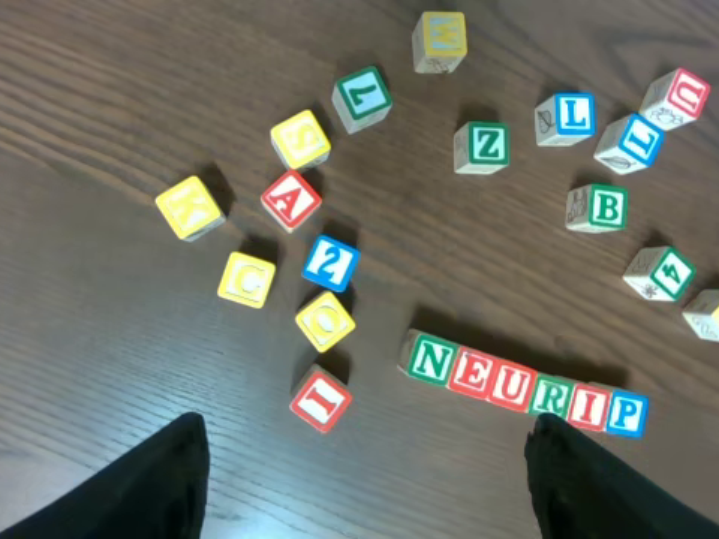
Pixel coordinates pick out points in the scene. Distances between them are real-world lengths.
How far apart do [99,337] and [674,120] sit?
44.9 cm

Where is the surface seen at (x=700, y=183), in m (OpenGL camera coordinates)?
(0.280, 0.071, -0.393)

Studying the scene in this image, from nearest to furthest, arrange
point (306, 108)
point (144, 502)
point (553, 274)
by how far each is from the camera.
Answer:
1. point (144, 502)
2. point (306, 108)
3. point (553, 274)

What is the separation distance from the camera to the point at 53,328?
32.1 centimetres

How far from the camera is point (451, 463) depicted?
1.177 feet

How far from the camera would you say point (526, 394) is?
336 mm

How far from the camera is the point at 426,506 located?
1.166ft

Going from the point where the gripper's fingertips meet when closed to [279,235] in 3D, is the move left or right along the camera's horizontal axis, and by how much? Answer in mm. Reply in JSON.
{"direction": "left", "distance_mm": 56}

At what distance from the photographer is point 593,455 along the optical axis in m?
0.076

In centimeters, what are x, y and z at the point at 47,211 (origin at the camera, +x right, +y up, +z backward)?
(-20.6, 3.8, -32.1)

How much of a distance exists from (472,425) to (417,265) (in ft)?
0.416

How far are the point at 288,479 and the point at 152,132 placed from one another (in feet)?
0.848

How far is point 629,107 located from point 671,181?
0.229ft

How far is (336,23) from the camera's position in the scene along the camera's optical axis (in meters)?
0.352

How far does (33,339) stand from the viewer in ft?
1.047

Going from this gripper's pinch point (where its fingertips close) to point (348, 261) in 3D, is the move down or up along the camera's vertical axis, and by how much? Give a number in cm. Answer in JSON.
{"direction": "up", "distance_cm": 3.9}

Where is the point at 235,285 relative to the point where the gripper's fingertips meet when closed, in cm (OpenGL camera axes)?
(-7.8, 2.4, -21.4)

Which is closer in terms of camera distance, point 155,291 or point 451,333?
point 155,291

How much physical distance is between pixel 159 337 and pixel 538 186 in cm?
29.7

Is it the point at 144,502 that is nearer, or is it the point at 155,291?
the point at 144,502

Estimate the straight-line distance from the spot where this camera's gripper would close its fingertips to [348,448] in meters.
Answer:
0.270

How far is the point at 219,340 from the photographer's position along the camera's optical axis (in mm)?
336

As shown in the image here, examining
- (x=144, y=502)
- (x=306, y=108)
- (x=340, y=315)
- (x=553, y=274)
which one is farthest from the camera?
(x=553, y=274)

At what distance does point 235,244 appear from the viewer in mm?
339

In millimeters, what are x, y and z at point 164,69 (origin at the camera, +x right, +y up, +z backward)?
(-134, 137, -334)

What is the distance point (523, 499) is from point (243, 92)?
0.364 meters

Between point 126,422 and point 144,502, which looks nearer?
point 144,502
